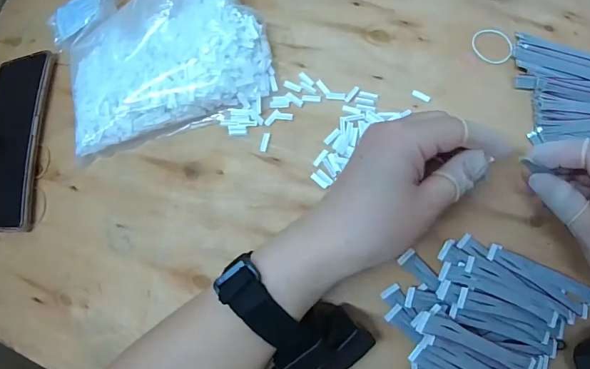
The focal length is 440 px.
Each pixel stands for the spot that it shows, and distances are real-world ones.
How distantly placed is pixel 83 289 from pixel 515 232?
0.329 metres

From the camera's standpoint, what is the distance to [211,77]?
0.291 m

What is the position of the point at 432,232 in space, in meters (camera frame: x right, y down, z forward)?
(0.093, 0.033, 0.286)

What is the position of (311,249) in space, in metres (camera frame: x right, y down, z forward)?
(0.008, 0.034, 0.227)

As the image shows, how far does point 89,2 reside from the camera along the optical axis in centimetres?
35.3

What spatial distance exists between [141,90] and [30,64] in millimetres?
153

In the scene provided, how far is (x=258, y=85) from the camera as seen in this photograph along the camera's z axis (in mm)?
314

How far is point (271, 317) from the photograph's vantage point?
0.753ft

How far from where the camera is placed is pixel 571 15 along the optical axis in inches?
12.01

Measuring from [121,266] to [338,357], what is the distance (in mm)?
174

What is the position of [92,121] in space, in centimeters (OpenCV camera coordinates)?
(-15.5, -4.8, 30.6)

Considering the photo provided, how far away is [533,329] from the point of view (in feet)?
0.819

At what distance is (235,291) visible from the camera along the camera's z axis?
0.220 metres

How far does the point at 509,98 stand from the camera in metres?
0.292

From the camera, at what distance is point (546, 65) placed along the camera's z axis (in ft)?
0.940
